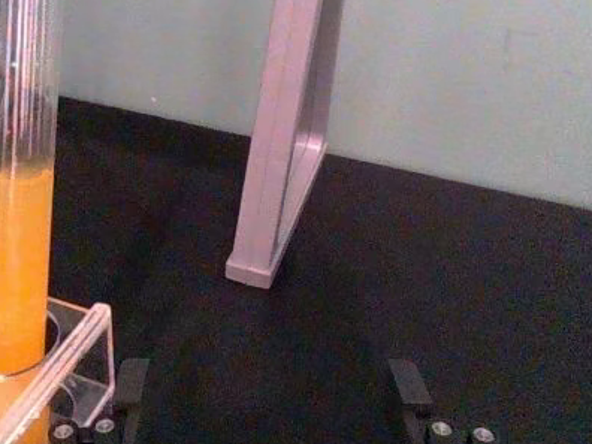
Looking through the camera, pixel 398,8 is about 15.7 inches away.
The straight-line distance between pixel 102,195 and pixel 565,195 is 13.0 inches.
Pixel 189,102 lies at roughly 18.5 inches from the camera.
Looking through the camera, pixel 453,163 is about 17.7 inches away.
